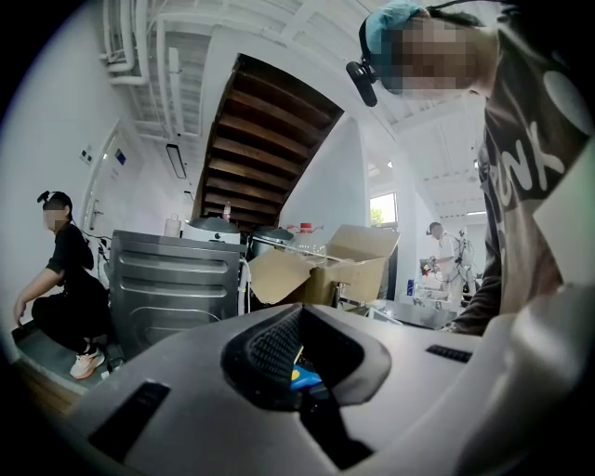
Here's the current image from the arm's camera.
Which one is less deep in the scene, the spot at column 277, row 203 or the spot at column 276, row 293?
The spot at column 276, row 293
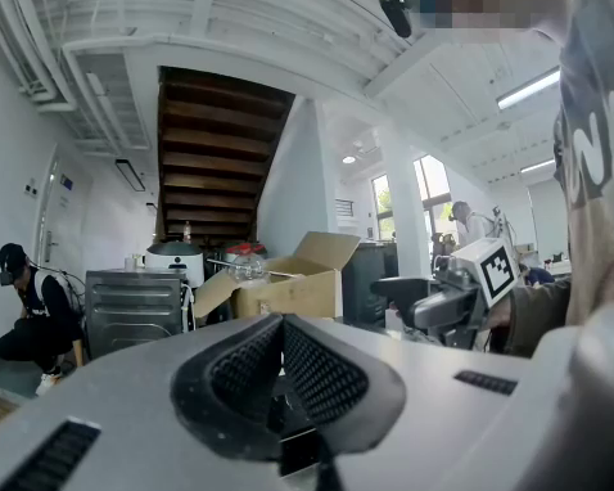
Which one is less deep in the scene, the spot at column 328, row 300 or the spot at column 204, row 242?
The spot at column 328, row 300
